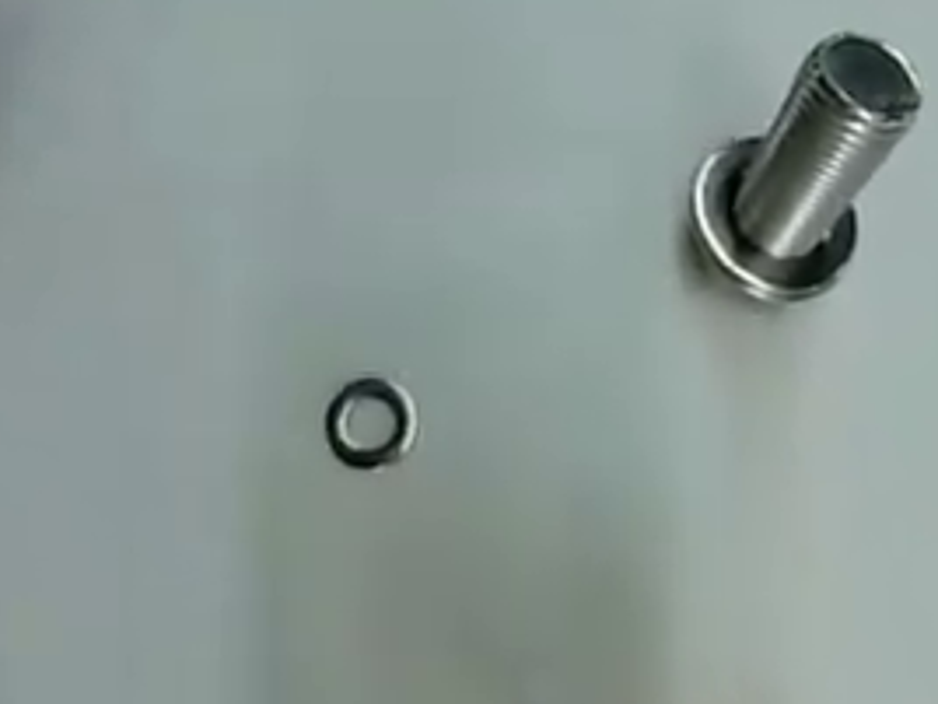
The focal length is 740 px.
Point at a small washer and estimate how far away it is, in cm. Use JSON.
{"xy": [358, 394], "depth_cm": 15.3}
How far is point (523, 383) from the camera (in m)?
0.153
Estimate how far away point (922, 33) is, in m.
0.172
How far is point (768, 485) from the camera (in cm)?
15.0
